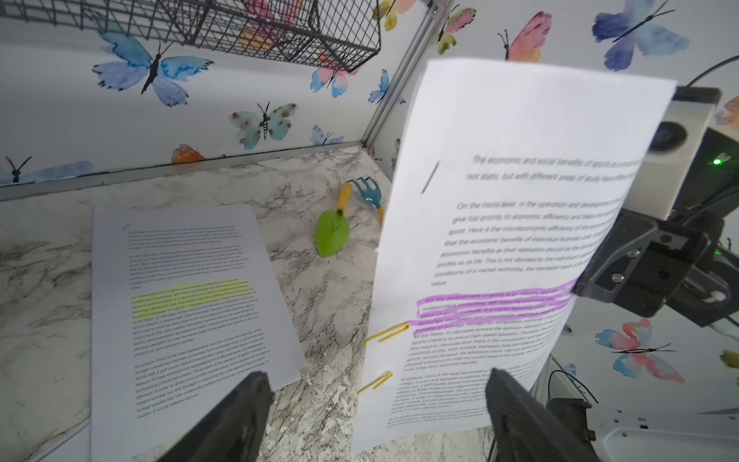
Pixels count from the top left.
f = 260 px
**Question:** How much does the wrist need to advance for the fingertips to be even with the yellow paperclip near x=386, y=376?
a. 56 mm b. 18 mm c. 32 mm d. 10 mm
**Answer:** a

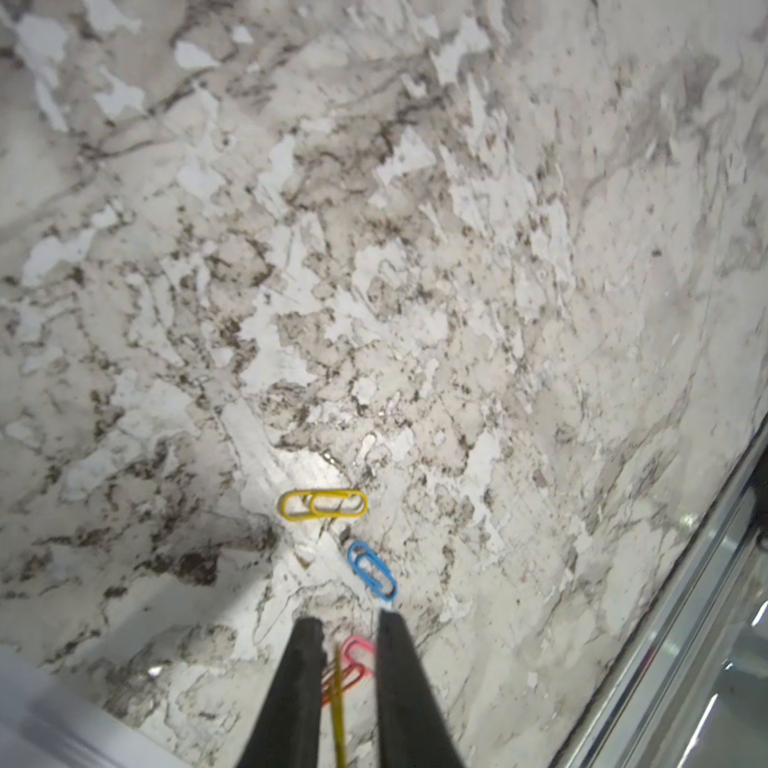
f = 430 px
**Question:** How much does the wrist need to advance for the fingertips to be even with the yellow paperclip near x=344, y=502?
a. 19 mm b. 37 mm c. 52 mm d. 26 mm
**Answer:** b

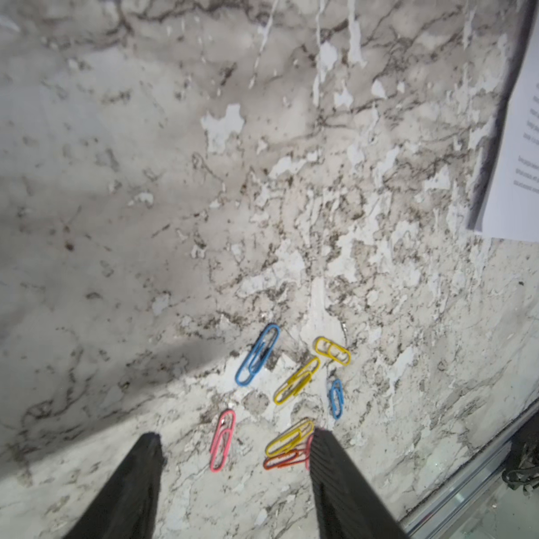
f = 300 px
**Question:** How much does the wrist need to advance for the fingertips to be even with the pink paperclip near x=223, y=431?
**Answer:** 22 mm.

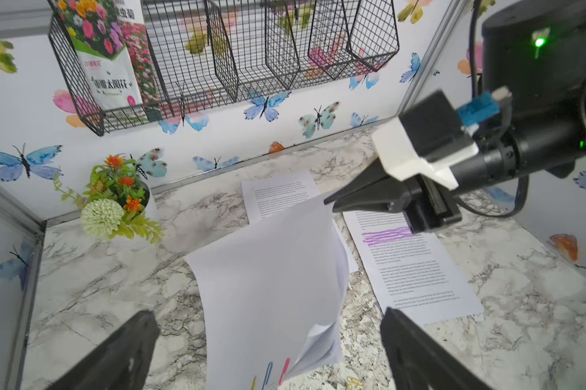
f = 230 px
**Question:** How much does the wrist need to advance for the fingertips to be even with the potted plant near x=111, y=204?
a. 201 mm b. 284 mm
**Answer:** b

